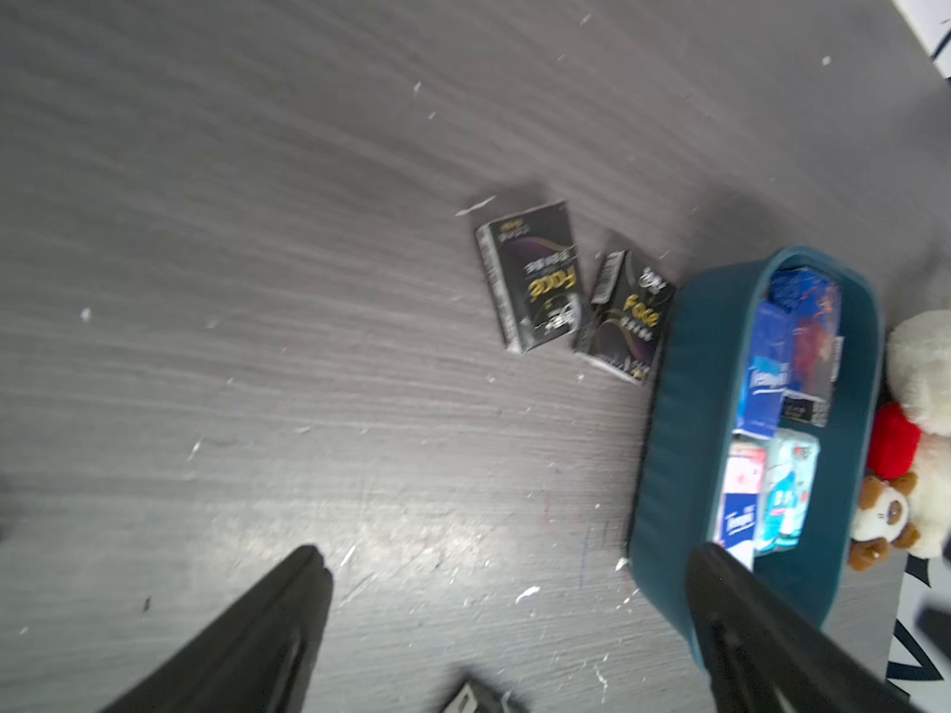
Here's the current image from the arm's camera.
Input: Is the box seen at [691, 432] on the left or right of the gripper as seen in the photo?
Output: Going by the photo, right.
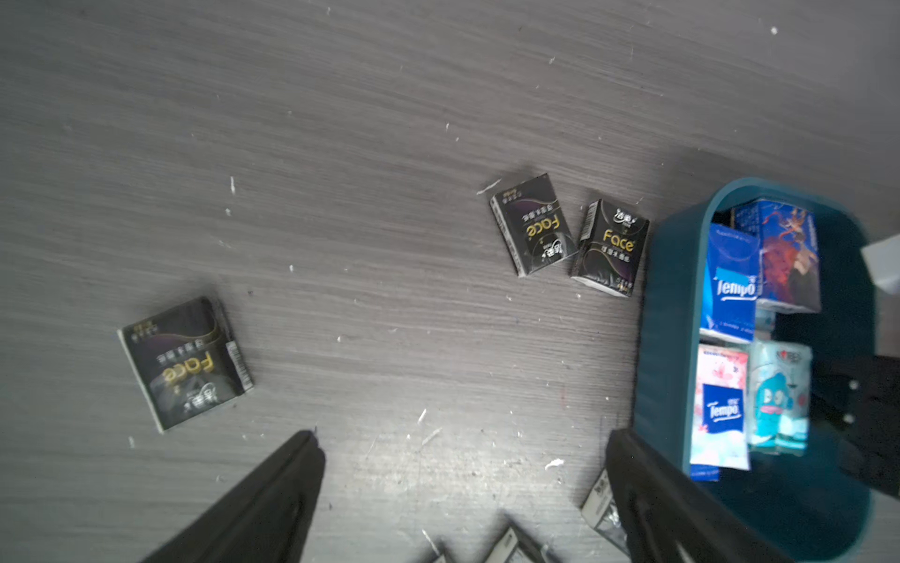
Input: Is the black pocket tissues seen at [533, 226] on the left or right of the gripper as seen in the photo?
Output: Going by the photo, right.
